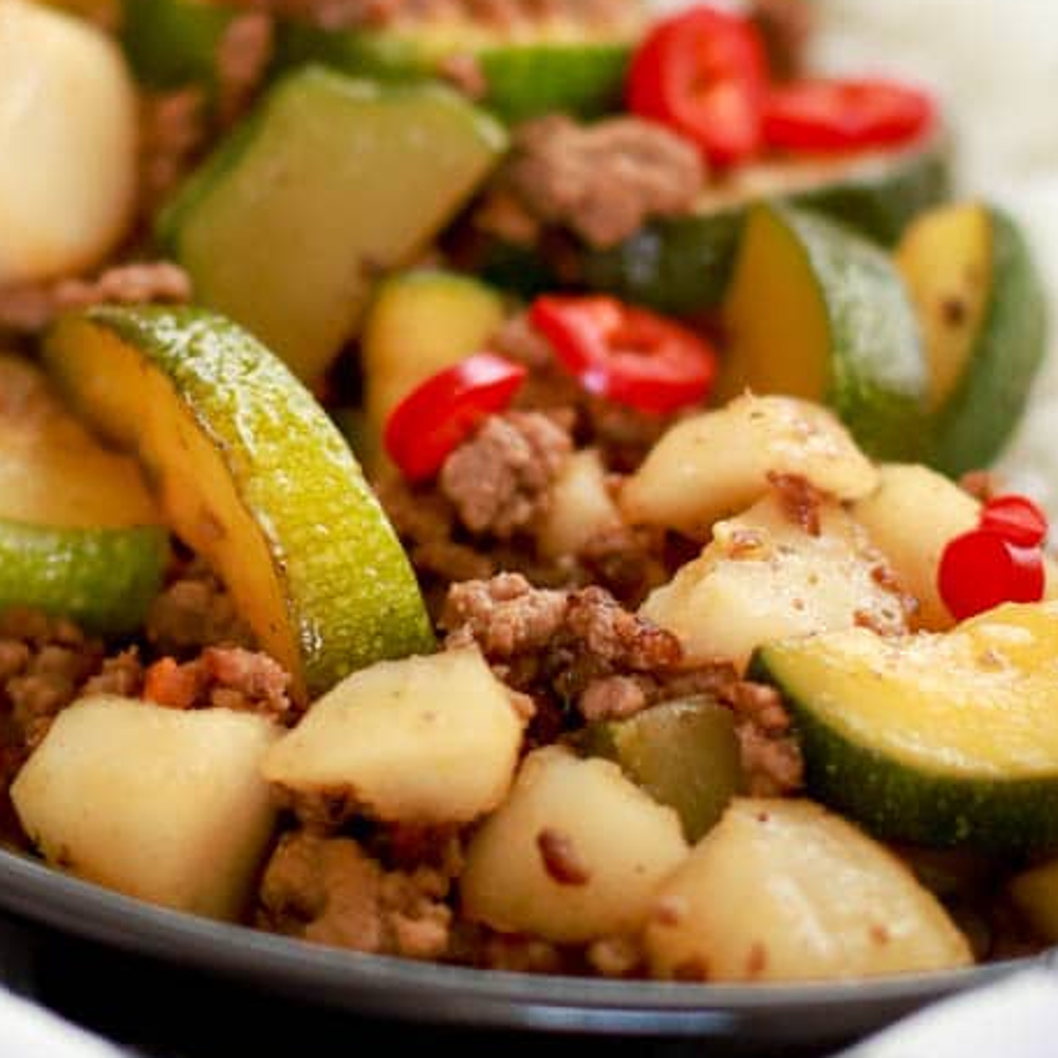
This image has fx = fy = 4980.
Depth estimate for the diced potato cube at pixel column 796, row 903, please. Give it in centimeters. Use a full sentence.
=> From the viewpoint of this photo, the diced potato cube at pixel column 796, row 903 is 41.7 cm away.
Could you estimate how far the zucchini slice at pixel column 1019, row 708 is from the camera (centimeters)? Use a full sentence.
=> Seen from the camera, the zucchini slice at pixel column 1019, row 708 lies at a depth of 42.8 cm.
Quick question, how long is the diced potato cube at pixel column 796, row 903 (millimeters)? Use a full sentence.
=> The estimated length of the diced potato cube at pixel column 796, row 903 is 25 mm.
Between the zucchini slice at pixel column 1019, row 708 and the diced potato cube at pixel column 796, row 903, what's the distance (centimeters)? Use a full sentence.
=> A straight line from the zucchini slice at pixel column 1019, row 708 to the diced potato cube at pixel column 796, row 903 would be 2.7 cm long.
